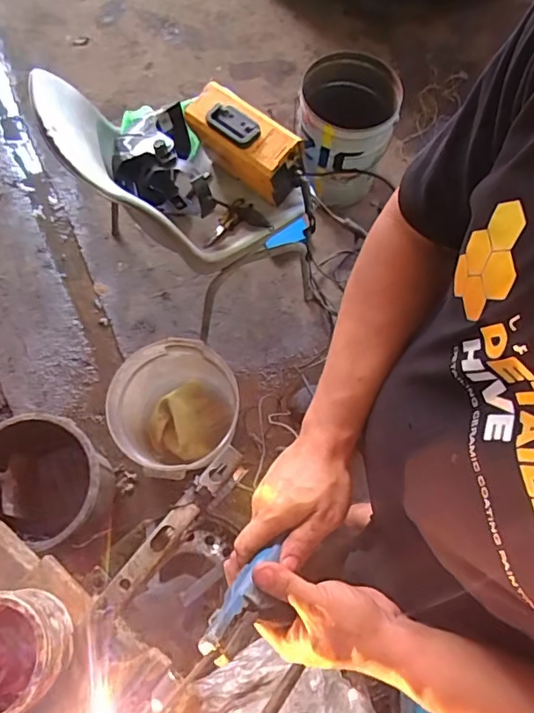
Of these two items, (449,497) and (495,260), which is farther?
(449,497)

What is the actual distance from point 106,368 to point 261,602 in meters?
1.278

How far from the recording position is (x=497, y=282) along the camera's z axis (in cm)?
30.3

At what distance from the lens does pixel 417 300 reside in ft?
1.583

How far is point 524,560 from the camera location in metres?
0.290

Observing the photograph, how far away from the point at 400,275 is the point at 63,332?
54.58 inches

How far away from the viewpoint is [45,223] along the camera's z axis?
5.757 ft

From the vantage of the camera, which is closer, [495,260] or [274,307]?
[495,260]

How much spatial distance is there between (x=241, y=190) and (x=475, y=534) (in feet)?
3.875

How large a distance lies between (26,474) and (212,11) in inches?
77.78

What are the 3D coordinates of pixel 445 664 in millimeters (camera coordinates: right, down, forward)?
(135, 233, 395)

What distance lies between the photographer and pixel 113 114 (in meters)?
1.973

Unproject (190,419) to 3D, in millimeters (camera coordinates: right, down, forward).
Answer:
(-220, 181, 1511)

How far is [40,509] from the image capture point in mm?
1309

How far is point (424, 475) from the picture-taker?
38.1cm

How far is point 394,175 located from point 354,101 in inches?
14.11

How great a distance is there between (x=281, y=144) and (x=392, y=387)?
83.4 cm

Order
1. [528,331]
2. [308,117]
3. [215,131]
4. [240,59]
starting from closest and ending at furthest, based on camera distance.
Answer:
1. [528,331]
2. [215,131]
3. [308,117]
4. [240,59]

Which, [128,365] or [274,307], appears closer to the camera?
[128,365]

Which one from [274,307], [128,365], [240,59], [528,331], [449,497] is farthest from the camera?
[240,59]

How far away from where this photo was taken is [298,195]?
1.298 metres

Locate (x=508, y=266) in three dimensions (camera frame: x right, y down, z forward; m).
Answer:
(0.138, -0.051, 0.294)

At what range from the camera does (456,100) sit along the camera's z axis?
6.473 feet
